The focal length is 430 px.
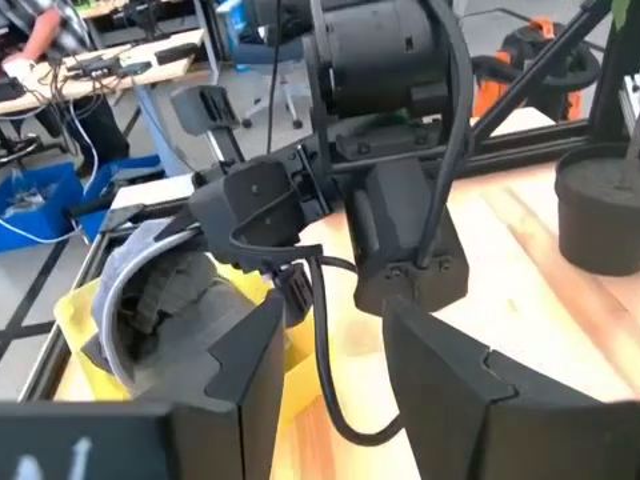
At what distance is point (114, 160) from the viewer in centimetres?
240.2

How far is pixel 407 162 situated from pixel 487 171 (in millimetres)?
468

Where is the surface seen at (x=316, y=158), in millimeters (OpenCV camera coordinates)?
(-3, -51, 268)

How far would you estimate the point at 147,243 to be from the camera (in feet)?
1.05

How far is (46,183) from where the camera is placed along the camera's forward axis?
8.469 ft

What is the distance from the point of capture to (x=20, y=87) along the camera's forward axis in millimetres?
1730

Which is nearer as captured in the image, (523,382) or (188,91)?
(523,382)

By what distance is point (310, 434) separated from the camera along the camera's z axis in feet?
1.20

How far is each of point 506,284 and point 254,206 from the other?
33.3 cm

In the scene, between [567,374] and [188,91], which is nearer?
[188,91]

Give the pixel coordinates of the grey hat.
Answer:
(154, 286)

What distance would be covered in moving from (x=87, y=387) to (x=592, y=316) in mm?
508

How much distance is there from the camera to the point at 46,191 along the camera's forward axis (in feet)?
8.17

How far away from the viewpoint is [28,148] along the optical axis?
3.15 metres

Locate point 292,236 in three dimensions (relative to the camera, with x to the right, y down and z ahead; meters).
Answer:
(-0.017, -0.002, 0.262)

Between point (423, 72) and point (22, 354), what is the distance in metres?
2.03

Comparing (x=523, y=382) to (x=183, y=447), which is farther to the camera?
(x=523, y=382)

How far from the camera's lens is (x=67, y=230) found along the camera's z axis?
7.808 ft
